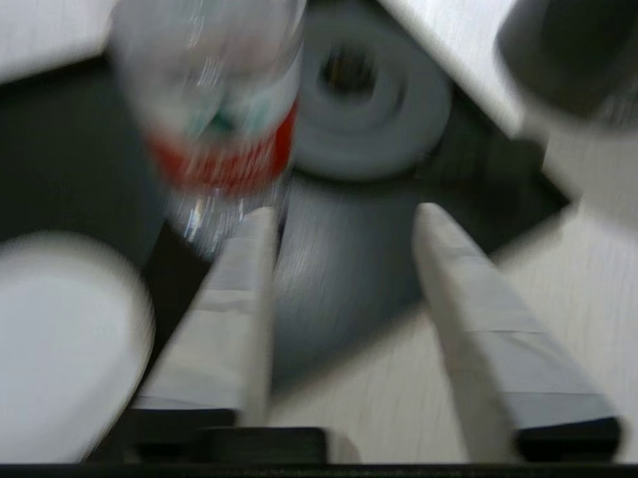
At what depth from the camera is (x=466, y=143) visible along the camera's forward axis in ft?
0.944

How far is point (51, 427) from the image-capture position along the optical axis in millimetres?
188

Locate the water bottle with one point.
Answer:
(219, 126)

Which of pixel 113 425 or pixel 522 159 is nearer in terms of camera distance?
pixel 113 425

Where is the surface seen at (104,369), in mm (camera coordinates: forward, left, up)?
(201, 102, -62)

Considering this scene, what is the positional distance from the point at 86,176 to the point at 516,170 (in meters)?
0.258

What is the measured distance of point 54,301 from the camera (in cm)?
21.2

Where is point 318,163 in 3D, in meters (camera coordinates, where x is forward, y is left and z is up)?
(0.255, 0.001, 0.044)

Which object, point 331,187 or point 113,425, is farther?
point 331,187

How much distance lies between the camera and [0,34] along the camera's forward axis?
303mm

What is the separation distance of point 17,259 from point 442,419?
231 mm

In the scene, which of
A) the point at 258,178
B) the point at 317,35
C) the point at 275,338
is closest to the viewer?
the point at 258,178

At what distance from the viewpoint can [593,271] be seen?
0.872 ft

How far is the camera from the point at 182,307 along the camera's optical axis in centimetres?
22.7

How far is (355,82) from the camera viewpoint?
0.935ft

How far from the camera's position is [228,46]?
132mm

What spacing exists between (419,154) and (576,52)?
4.78 inches

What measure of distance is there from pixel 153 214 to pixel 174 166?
0.293ft
